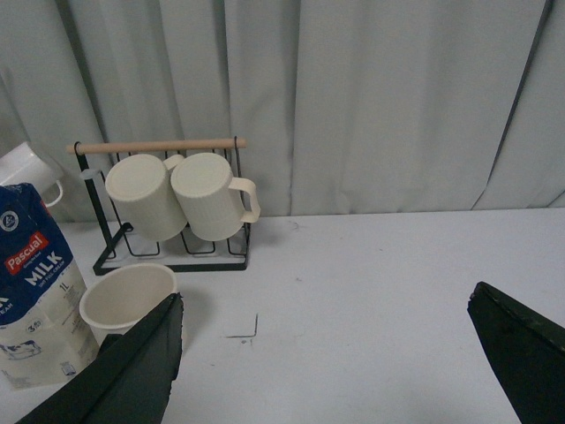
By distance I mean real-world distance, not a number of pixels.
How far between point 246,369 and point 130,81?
400mm

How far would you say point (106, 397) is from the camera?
0.07 metres

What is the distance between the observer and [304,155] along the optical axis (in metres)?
0.55

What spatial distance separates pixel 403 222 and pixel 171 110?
423 millimetres

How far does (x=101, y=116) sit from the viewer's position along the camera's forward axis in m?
0.53

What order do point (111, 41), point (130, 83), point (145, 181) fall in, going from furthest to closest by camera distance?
point (130, 83) → point (111, 41) → point (145, 181)

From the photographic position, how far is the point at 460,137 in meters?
0.54

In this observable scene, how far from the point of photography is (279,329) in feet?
1.38

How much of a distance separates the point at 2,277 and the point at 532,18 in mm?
638

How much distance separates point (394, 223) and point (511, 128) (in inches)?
8.96

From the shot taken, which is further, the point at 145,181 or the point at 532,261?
the point at 532,261

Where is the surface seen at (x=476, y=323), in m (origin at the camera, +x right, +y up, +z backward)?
(0.053, -0.029, -0.095)

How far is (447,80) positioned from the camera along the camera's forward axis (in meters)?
0.49

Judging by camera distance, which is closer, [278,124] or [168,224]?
[168,224]

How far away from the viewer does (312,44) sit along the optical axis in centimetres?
45.6

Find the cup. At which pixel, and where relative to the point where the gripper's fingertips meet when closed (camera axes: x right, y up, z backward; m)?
(128,298), offset (-0.185, -0.072, -0.302)

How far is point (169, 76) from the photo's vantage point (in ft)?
1.60

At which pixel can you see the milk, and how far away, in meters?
(38, 290), 0.305 meters

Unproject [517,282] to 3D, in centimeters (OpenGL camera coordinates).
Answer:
(32.4, -9.1, -48.0)
